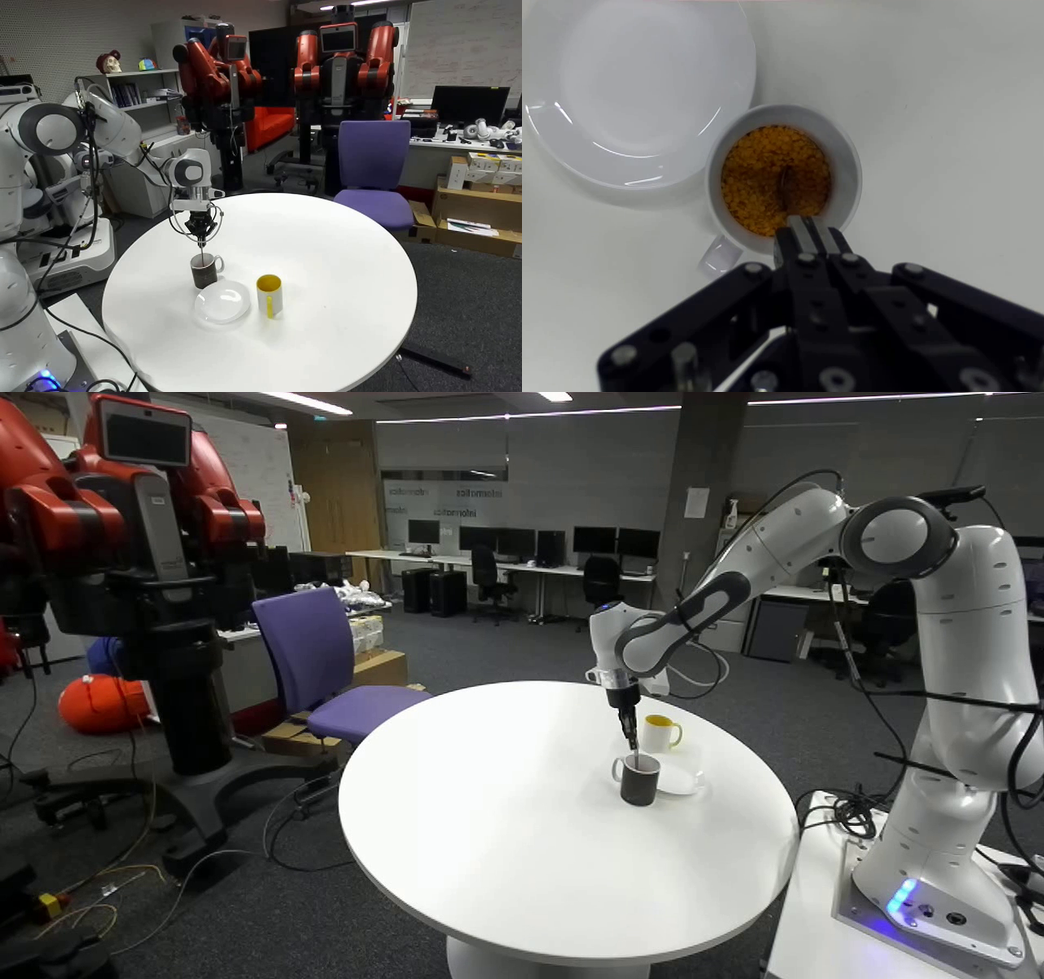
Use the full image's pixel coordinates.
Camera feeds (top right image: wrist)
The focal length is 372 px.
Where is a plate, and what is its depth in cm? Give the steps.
Position in the image: (638, 76)
Endpoints: (522, 96), (751, 96)
Size in the image = 751 - 522 = 229 px
Real size ~ 18.5 cm
Distance from the camera = focal length * real size / size in the image = 372 * 18.5 / 229 = 30.1 cm
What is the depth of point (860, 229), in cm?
30.4
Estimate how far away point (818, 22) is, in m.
0.300
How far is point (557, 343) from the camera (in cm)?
31.7
